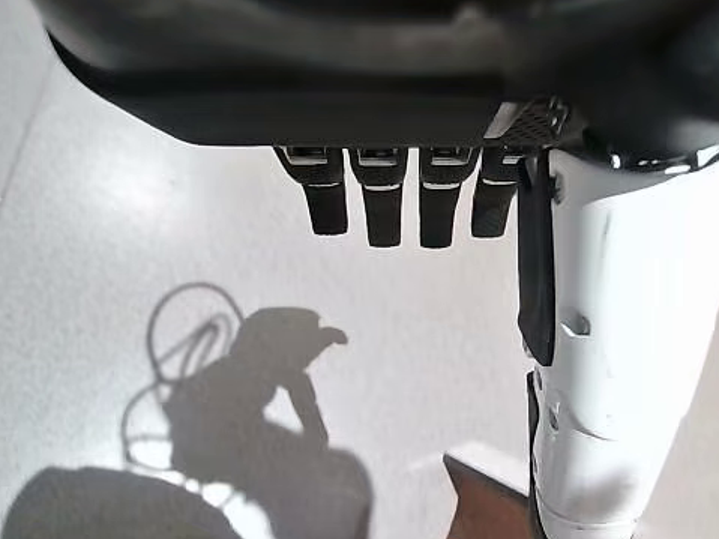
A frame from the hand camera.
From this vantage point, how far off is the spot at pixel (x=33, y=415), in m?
0.516
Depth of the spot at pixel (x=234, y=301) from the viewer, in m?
0.596
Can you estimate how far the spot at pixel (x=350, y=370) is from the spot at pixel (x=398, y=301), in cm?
11.2
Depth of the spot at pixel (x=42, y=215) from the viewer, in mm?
575
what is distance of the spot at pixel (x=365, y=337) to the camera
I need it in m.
0.621
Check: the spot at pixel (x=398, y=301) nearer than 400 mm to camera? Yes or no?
no
